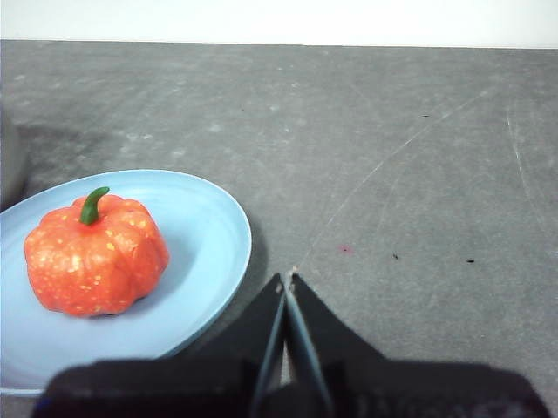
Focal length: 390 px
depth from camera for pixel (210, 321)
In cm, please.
Around 22.7 cm.
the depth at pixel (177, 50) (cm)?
Around 69.1 cm.
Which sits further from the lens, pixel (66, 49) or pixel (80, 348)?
Pixel (66, 49).
